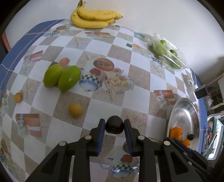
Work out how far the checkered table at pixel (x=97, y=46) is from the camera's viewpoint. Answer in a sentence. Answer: Relative to the camera, the checkered table at pixel (x=97, y=46) sits at a depth of 0.22 m.
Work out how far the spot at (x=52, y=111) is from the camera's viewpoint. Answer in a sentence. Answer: Relative to the camera, the spot at (x=52, y=111) sits at a depth of 0.14 m.
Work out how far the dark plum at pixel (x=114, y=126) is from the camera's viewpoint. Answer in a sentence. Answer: Relative to the camera, the dark plum at pixel (x=114, y=126) sits at a depth of 0.12 m.
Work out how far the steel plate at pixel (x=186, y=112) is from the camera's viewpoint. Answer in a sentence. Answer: Relative to the camera, the steel plate at pixel (x=186, y=112) sits at a depth of 0.23 m.
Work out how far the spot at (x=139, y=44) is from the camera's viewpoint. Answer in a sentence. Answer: Relative to the camera, the spot at (x=139, y=44) sits at a depth of 0.27 m.
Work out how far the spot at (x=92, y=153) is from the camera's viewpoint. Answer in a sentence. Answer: Relative to the camera, the spot at (x=92, y=153) sits at a depth of 0.07 m.
